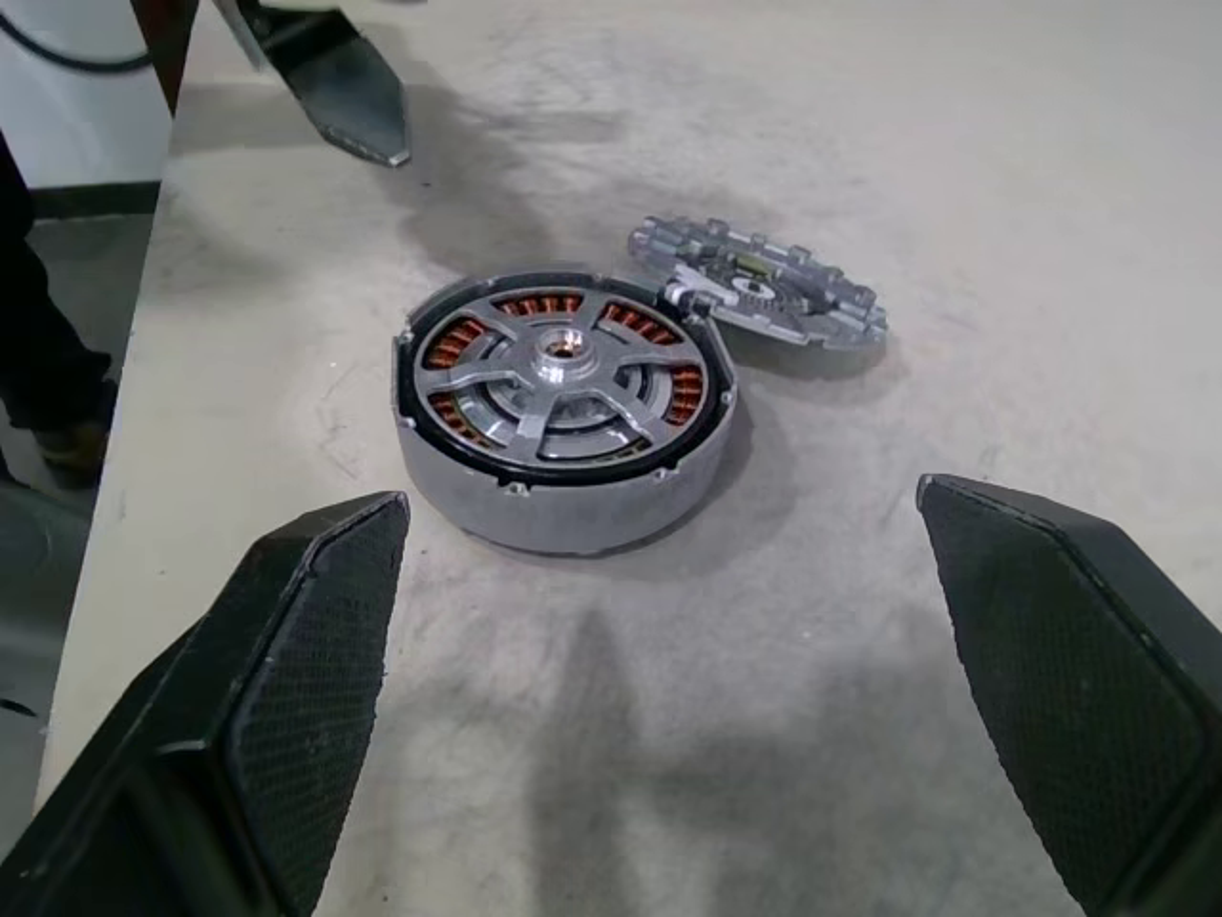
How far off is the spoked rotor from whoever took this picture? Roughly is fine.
21 cm

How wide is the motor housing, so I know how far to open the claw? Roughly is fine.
9 cm

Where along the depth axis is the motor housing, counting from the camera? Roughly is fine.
18 cm

